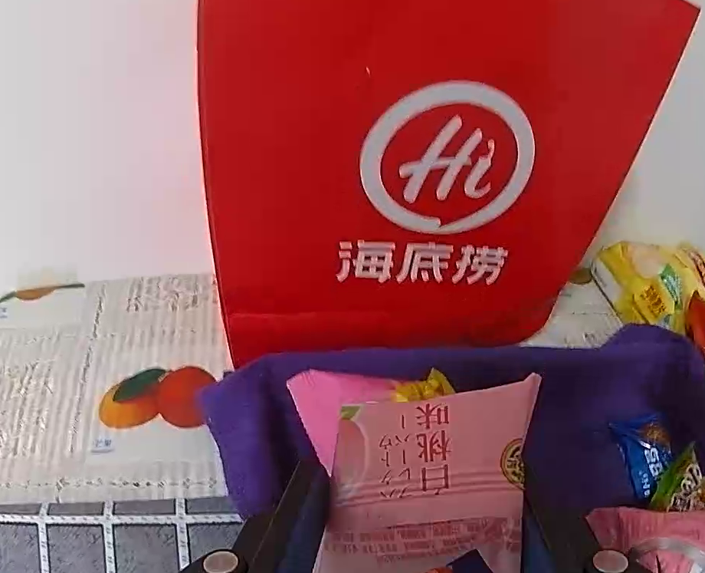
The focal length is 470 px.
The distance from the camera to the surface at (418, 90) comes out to 18.6cm.
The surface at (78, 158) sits 28.7cm from the camera.
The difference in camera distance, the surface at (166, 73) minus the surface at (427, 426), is 15.7cm.
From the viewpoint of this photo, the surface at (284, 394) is 25.4cm away.
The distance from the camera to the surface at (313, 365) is 26.4cm.
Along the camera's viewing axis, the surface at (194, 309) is 34.2cm out.
